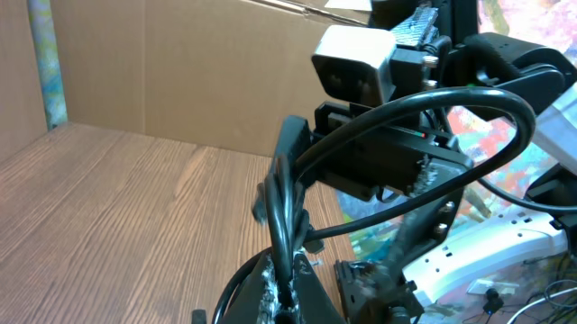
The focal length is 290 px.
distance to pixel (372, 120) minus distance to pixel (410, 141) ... -7.5 cm
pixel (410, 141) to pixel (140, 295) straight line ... 49.3 cm
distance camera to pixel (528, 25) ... 76.6 cm
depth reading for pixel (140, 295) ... 47.6 cm
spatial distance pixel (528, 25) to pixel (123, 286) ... 110.8 cm
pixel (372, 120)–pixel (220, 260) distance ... 53.7 cm
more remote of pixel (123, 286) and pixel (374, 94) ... Pixel (123, 286)
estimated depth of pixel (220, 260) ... 57.2 cm
